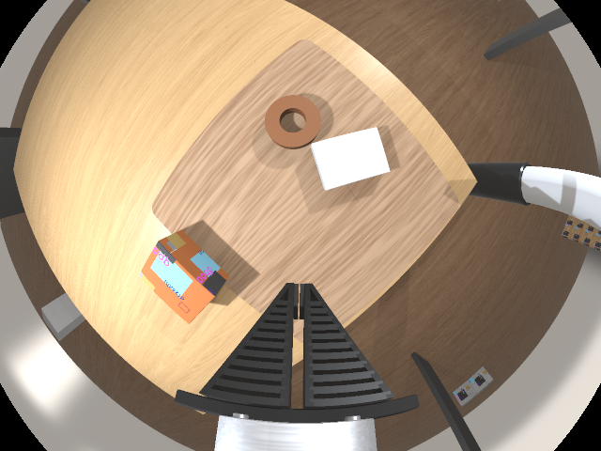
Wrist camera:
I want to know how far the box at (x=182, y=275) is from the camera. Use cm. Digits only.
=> 22.5
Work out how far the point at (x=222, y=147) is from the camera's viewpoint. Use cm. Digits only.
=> 25.3
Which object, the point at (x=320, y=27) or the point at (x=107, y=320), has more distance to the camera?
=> point at (x=107, y=320)
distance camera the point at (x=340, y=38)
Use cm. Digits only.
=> 21.9
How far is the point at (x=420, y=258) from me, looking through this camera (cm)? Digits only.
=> 103.0
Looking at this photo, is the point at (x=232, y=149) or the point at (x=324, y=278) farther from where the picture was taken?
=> point at (x=324, y=278)
